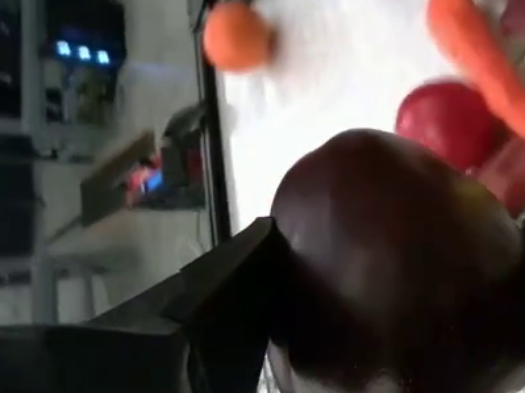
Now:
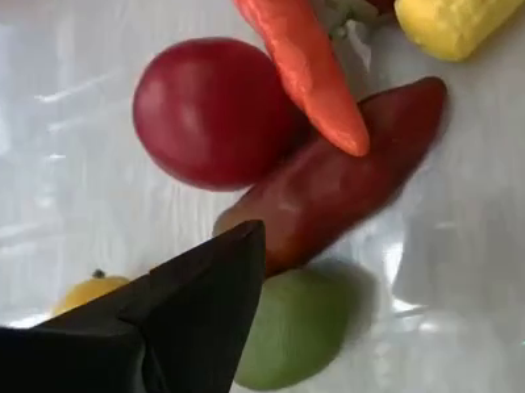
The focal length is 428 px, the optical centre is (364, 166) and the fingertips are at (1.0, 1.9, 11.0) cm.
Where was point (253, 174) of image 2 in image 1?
[472, 163]
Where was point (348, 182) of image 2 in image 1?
out of view
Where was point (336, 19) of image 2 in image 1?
[518, 53]
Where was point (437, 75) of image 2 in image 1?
out of view
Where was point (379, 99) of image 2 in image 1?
out of view
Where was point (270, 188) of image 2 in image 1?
[485, 172]
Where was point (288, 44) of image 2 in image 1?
[489, 78]
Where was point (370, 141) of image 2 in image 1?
out of view
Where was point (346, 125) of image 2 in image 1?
out of view
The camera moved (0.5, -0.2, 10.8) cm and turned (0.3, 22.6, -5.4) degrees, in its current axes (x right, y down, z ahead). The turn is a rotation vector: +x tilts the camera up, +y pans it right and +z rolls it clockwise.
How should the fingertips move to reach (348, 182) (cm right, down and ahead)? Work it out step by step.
Match in image 1: out of view, so can't triangulate
Depth by eye ≈ 17.3 cm
Right of the camera = (x - centre x) · depth / focal length = (348 - 364) · 17.3 / 428 = -0.6 cm
Down from the camera = (y - centre y) · depth / focal length = (182 - 166) · 17.3 / 428 = 0.6 cm
Offset = (right, down, depth) - fingertips = (-0.6, 0.6, 17.3) - (1.0, 1.9, 11.0) = (-1.6, -1.3, 6.3) cm
Between the fingers? no
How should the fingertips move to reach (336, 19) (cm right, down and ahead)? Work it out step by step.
Match in image 1: (518, 53)
Lens distortion: small
Without the rotation = (518, 53) rotated by (-0.3, -22.6, 5.4) degrees = (352, 69)
Disparity in y = 69 - 19 = 50 px
Pixels from centre = 69 - 166 = -97 px
Depth = (focal length · move down - pixels from centre · move ahead) / disparity = (428 · (-0.2) - (-97) · 10.8) / 50 = (-85.6 - (-1047.6)) / 50 = 962 / 50 = 19.2 cm
Right of the camera = (x - centre x) · depth / focal length = (336 - 364) · 19.2 / 428 = -1.3 cm
Down from the camera = (y - centre y) · depth / focal length = (19 - 166) · 19.2 / 428 = -6.6 cm
Offset = (right, down, depth) - fingertips = (-1.3, -6.6, 19.2) - (1.0, 1.9, 11.0) = (-2.3, -8.5, 8.2) cm
Between the fingers? no
